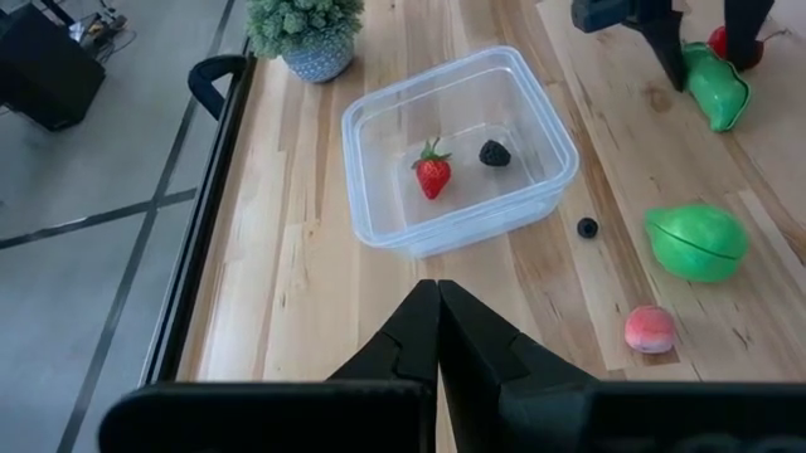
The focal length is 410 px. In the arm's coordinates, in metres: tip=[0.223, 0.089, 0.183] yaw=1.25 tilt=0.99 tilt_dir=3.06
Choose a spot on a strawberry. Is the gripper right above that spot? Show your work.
Strawberry: pixel (431, 173)
Going straight down, the gripper lands at: (526, 420)
Offset right in the picture ≈ -0.046 m
Offset up in the picture ≈ 0.196 m
Picture right, in the arm's axes = (cos(yaw), sin(yaw)) = (cos(1.25), sin(1.25)) = (0.315, 0.949)
Picture up, in the arm's axes = (-sin(yaw), cos(yaw)) = (-0.949, 0.315)
Move = offset right · picture right + offset up · picture up = -0.046 · (0.315, 0.949) + 0.196 · (-0.949, 0.315) = (-0.200, 0.018) m
Target = tip + move = (0.223, 0.089) + (-0.200, 0.018) = (0.023, 0.107) m
Length of the move = √((-0.200)² + 0.018²) = 0.201 m
Lined up (within 0.02 m)? 0.201 ≥ 0.02, so no
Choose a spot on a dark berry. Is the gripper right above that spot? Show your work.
Dark berry: pixel (494, 155)
Going straight down, the gripper lands at: (526, 420)
Offset right in the picture ≈ 0.008 m (as if seen from straight overhead; perspective puts the point's pixel left of the landing spot)
Offset up in the picture ≈ 0.211 m
Picture right, in the arm's axes = (cos(yaw), sin(yaw)) = (cos(1.25), sin(1.25)) = (0.315, 0.949)
Picture up, in the arm's axes = (-sin(yaw), cos(yaw)) = (-0.949, 0.315)
Move = offset right · picture right + offset up · picture up = 0.008 · (0.315, 0.949) + 0.211 · (-0.949, 0.315) = (-0.198, 0.074) m
Target = tip + move = (0.223, 0.089) + (-0.198, 0.074) = (0.025, 0.163) m
Length of the move = √((-0.198)² + 0.074²) = 0.211 m
Lined up (within 0.02 m)? 0.211 ≥ 0.02, so no
